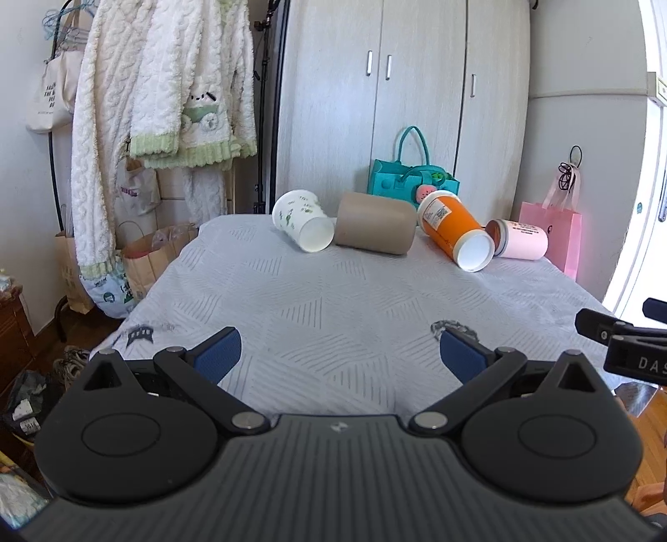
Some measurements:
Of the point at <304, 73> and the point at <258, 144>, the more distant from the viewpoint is the point at <258, 144>.
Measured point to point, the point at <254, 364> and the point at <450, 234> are 31 centimeters apart.
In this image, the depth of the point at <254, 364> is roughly 21 centimeters.
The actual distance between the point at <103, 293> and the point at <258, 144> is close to 81 centimeters.
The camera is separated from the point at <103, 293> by 90 centimeters.
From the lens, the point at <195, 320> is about 25 centimeters away.
